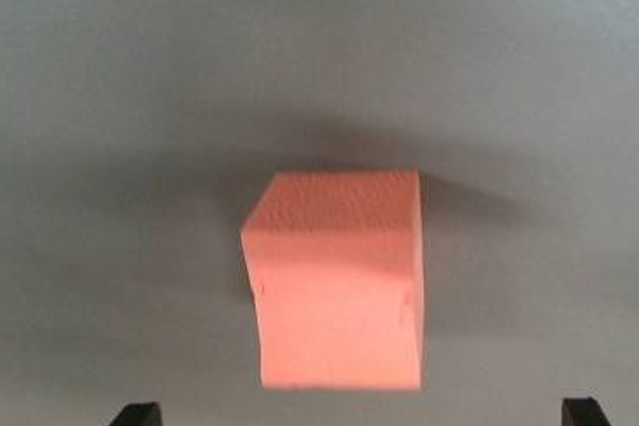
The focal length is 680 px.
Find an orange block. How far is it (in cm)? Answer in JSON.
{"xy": [331, 237], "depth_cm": 23.3}
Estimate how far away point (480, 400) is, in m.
0.318
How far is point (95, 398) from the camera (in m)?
0.332
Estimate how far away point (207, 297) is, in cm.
30.8
